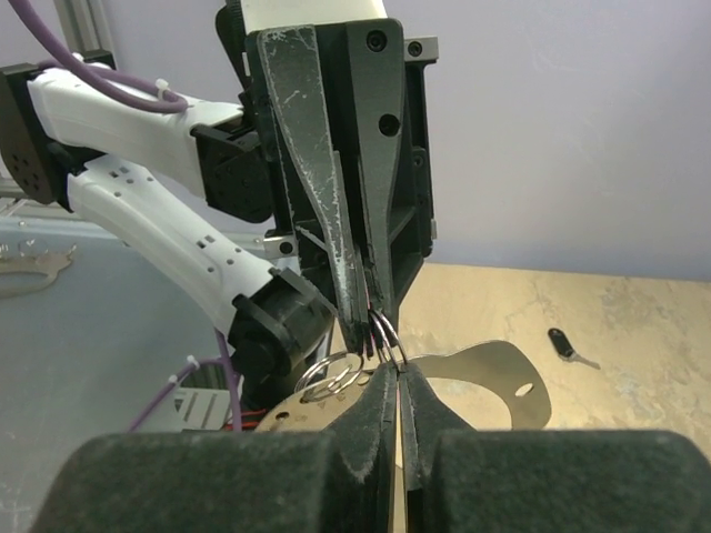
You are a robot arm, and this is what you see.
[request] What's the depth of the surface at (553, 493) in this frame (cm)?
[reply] That's 3.0 cm.
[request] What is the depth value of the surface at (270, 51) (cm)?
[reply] 18.3 cm, roughly.
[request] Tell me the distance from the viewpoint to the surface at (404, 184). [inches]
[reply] Roughly 8.0 in.
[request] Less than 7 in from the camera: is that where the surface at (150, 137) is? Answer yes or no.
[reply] No
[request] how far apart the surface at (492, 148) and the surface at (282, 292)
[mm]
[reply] 373 mm
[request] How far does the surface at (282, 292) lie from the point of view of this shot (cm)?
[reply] 44.6 cm from the camera.
